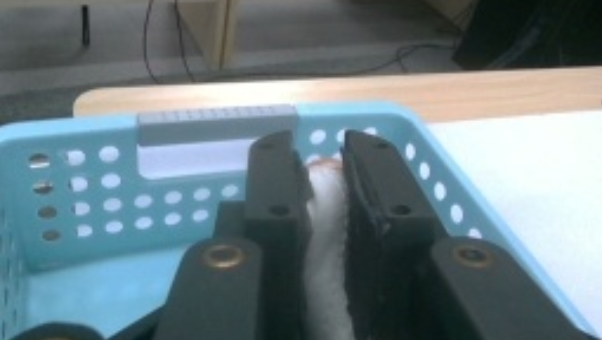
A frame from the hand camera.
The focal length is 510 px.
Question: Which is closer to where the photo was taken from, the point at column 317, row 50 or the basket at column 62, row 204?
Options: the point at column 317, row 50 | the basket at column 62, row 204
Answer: the basket at column 62, row 204

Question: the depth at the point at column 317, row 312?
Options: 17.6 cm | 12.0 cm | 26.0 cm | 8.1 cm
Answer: 8.1 cm

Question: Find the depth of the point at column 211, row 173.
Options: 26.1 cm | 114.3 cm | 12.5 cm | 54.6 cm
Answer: 26.1 cm

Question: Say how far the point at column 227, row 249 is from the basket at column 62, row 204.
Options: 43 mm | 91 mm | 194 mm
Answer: 194 mm

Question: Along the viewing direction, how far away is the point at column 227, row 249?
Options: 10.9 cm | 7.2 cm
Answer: 7.2 cm

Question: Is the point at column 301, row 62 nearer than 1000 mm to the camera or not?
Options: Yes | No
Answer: No

